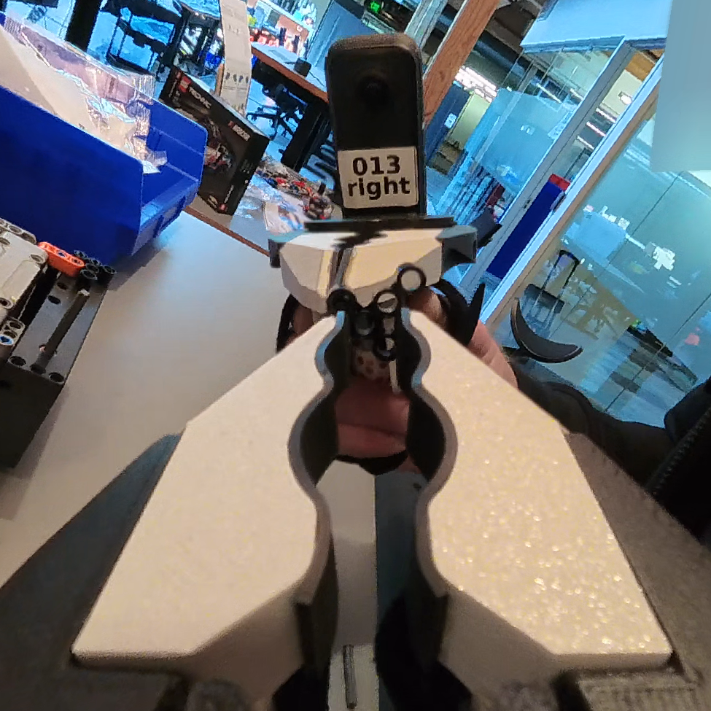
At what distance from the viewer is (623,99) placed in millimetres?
4892

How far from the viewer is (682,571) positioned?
0.228ft

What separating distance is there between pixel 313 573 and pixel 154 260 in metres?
0.536

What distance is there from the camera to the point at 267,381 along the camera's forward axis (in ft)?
0.353

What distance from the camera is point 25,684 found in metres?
0.060

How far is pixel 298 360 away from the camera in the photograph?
0.113 meters

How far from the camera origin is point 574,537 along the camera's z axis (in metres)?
0.074

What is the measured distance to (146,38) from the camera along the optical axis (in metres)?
5.176

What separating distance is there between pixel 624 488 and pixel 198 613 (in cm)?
5.9

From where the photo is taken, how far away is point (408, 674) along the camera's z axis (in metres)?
0.294

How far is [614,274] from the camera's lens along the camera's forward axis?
4.020 meters

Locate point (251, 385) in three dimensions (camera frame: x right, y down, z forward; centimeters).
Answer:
(-1.8, 0.6, 10.6)

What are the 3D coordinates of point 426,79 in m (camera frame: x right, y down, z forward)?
(0.470, -1.757, 3.839)

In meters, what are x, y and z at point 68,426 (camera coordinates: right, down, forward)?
(-0.162, 0.042, 0.339)
